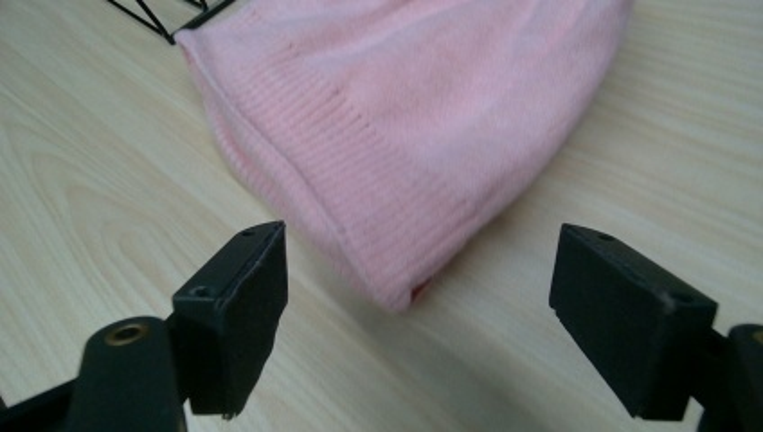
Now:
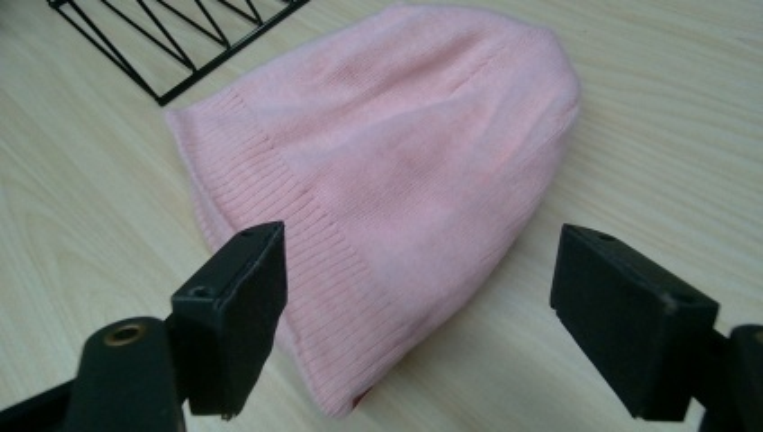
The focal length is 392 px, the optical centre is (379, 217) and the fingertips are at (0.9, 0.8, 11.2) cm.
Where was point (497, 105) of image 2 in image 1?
out of view
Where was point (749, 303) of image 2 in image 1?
out of view
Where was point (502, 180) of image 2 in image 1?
[560, 53]
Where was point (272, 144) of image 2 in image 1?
[297, 52]
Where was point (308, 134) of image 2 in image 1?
[335, 41]
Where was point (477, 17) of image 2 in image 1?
out of view
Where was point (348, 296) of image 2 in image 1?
[395, 186]
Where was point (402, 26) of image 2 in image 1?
out of view
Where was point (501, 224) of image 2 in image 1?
[565, 95]
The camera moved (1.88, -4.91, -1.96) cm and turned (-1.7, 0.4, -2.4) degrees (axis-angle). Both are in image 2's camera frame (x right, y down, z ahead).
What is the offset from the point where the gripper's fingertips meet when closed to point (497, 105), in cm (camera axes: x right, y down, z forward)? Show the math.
Match in image 1: out of view, so can't triangulate
Depth by eye: about 19.5 cm
Right of the camera = (x - centre x) * depth / focal length = (497 - 379) * 19.5 / 392 = 5.9 cm
Down from the camera = (y - centre y) * depth / focal length = (105 - 217) * 19.5 / 392 = -5.6 cm
From the fingertips = (right, down, depth) - fingertips = (5.9, -5.6, 19.5) - (0.9, 0.8, 11.2) = (5.0, -6.4, 8.3) cm
Between the fingers? no
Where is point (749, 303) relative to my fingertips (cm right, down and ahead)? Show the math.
Match in image 1: out of view, so can't triangulate
Depth by eye: about 16.7 cm
Right of the camera = (x - centre x) * depth / focal length = (749 - 379) * 16.7 / 392 = 15.8 cm
Down from the camera = (y - centre y) * depth / focal length = (303 - 217) * 16.7 / 392 = 3.7 cm
From the fingertips = (right, down, depth) - fingertips = (15.8, 3.7, 16.7) - (0.9, 0.8, 11.2) = (14.9, 2.9, 5.5) cm
Between the fingers? no
